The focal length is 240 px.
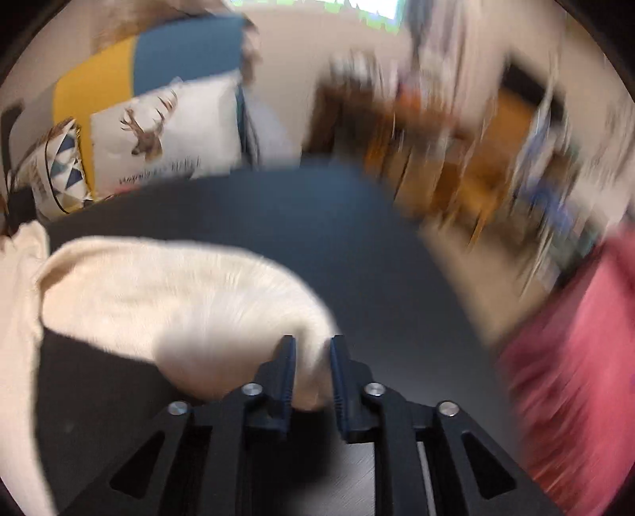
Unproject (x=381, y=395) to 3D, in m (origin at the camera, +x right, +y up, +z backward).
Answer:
(0.024, -0.039, -0.075)

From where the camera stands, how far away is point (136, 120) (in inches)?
18.34

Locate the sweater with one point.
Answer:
(15, 317)

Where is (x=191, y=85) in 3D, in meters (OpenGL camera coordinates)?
(-0.355, 0.574, -0.498)

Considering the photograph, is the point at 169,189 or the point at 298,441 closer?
the point at 298,441

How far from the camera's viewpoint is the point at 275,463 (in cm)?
15.0

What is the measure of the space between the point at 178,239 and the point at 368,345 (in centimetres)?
24.4

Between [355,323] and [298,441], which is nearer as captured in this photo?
[298,441]

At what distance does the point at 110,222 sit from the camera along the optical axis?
0.920ft

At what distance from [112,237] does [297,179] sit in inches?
11.43

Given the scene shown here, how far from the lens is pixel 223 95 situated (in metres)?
0.554

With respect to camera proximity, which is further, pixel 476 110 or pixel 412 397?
pixel 476 110

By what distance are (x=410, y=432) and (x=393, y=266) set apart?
9.12 inches

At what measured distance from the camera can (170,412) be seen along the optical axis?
63mm

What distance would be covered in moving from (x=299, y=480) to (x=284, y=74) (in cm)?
126.6

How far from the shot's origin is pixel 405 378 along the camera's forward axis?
0.656 feet

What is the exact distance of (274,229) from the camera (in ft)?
0.939

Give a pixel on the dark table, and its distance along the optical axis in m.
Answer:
(357, 246), 0.282 m

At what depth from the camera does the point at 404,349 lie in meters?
0.216
